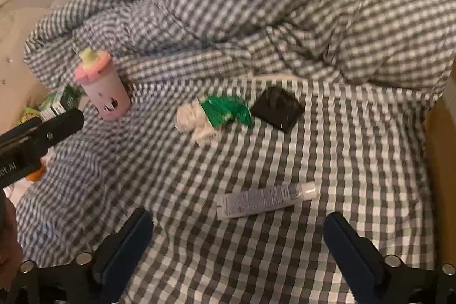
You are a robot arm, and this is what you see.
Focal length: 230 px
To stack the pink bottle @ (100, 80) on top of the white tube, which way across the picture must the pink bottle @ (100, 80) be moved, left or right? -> Right
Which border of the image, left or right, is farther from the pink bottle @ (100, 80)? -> Right
